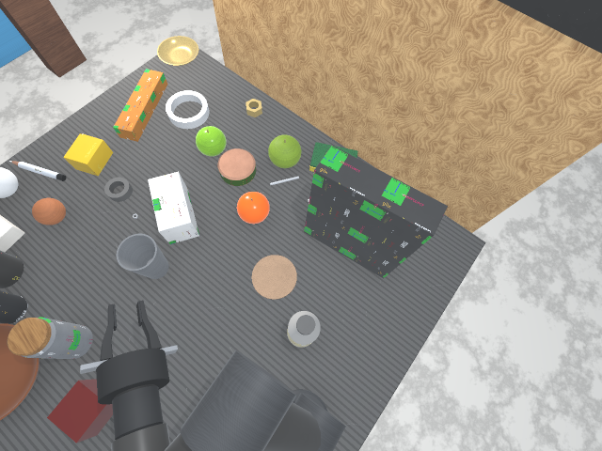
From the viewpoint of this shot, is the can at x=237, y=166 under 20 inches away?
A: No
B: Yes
A
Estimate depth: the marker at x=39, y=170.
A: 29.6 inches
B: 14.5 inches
A
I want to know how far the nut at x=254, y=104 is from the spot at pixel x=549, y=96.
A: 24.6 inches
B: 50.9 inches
A
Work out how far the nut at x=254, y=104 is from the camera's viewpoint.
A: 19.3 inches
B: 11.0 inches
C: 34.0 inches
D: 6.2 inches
C
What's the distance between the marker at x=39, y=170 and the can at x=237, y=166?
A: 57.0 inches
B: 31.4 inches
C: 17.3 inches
C
